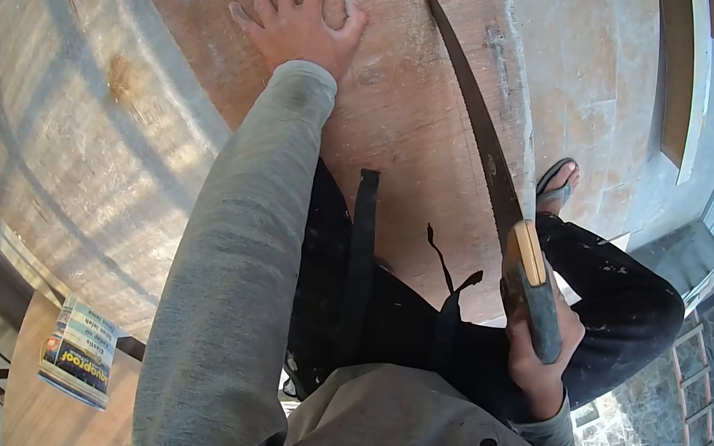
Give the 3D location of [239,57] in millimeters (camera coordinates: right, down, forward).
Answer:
(-149, -199, 327)

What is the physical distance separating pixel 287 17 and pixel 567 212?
32.26 inches

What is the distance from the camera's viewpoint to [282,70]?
0.304m

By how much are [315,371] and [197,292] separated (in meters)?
0.247

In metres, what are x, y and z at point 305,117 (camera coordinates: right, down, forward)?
(-0.049, -0.097, 0.277)

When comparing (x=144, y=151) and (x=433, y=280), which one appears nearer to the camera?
(x=144, y=151)

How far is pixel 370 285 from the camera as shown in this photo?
0.321 meters

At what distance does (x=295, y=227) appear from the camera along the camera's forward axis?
0.773 ft

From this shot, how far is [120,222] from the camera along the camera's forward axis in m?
0.533

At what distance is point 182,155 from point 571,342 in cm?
56.8

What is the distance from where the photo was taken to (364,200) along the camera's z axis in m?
0.378

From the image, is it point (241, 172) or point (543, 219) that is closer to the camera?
point (241, 172)

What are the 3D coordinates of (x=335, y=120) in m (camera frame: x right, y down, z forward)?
(-0.030, -0.135, 0.400)

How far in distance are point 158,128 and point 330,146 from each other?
0.906ft

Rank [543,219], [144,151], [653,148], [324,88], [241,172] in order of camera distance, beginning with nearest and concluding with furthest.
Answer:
[241,172]
[324,88]
[144,151]
[543,219]
[653,148]

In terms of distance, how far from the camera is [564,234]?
0.539 meters

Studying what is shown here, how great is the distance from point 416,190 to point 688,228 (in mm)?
1877

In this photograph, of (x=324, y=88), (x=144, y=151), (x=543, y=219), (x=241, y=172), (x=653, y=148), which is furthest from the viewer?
(x=653, y=148)

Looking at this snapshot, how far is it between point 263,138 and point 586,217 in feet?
2.959

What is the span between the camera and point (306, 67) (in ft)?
0.989

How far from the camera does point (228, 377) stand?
13.4 cm

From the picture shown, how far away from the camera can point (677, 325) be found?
0.812 feet
